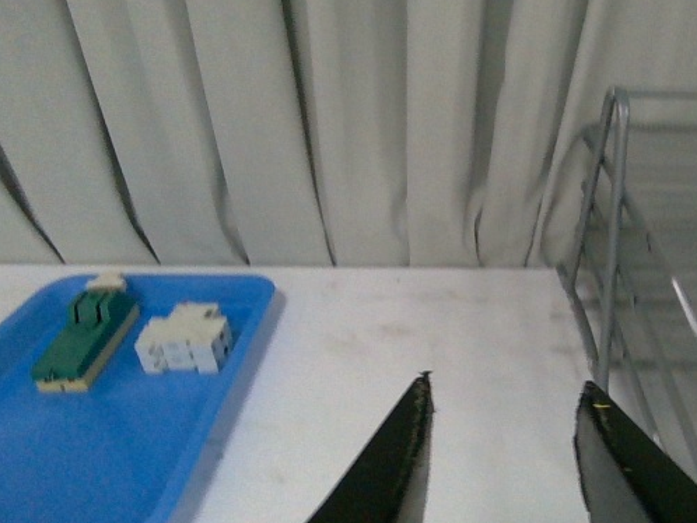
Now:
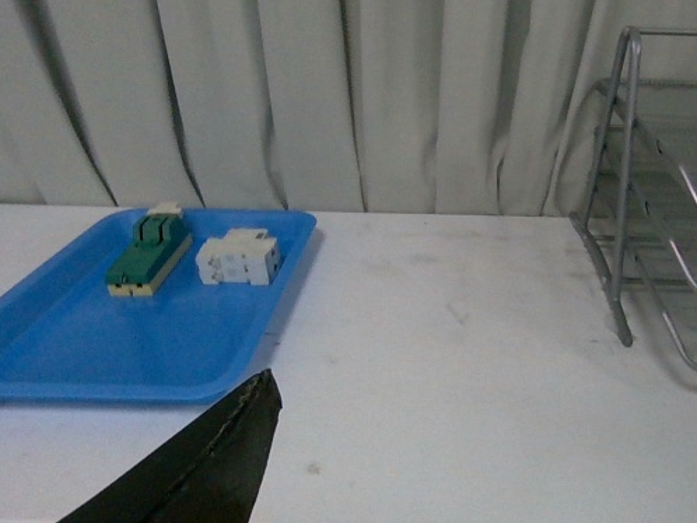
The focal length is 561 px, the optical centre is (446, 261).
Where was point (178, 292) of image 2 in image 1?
[116, 385]
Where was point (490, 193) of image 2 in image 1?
[468, 248]
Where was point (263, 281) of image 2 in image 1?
[212, 369]
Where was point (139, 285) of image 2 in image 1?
[70, 380]
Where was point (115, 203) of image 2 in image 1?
[61, 260]
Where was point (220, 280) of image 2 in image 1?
[164, 368]
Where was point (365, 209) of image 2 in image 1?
[334, 262]
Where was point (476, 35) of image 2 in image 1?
[445, 85]
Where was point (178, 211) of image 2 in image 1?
[120, 283]
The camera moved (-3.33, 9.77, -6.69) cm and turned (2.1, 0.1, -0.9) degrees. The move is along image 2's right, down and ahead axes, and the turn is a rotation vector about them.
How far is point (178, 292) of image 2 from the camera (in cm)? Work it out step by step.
Same point in image 1: (116, 385)
Lens distortion: small
Corrected for the turn = (116, 385) rotated by (-2.1, -0.1, 0.9) degrees = (110, 402)
Shift in y = 402 − 292 = 110 px
Pixels from centre = 402 − 261 = 141 px
Depth = (focal length × move down − pixels from centre × move ahead) / shift = (561 × 9.77 − 141 × (-6.69)) / 110 = (5480.97 − (-943.29)) / 110 = 6424.26 / 110 = 58.4 cm
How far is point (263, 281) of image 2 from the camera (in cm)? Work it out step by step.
Same point in image 1: (212, 369)
Lens distortion: small
Corrected for the turn = (212, 369) rotated by (-2.1, -0.1, 0.9) degrees = (207, 387)
Shift in y = 387 − 281 = 106 px
Pixels from centre = 387 − 261 = 126 px
Depth = (focal length × move down − pixels from centre × move ahead) / shift = (561 × 9.77 − 126 × (-6.69)) / 106 = (5480.97 − (-842.94)) / 106 = 6323.91 / 106 = 59.7 cm
